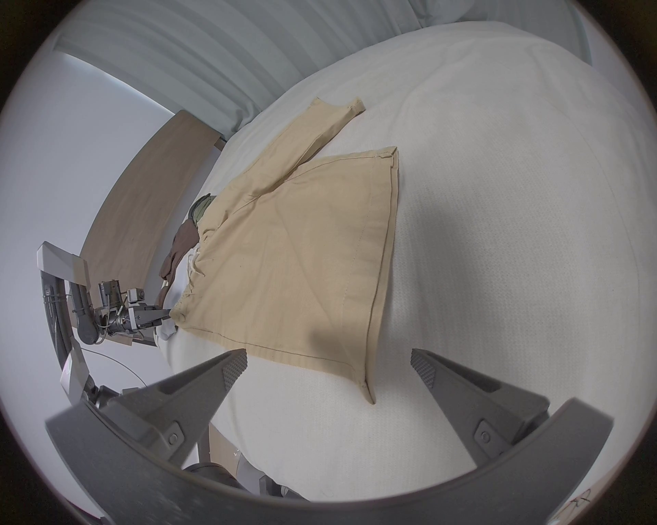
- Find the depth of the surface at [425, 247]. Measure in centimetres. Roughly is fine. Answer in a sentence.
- The surface at [425, 247] appears at a camera distance of 12cm.
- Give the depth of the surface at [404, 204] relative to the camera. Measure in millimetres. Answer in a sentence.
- Seen from the camera, the surface at [404, 204] lies at a depth of 144mm.
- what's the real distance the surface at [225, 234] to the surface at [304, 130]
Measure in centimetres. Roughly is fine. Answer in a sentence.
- The Euclidean distance from the surface at [225, 234] to the surface at [304, 130] measures 26cm.
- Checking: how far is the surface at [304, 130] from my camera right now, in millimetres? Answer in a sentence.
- In camera coordinates, the surface at [304, 130] has a depth of 305mm.
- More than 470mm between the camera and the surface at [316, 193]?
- no
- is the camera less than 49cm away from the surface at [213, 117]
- no
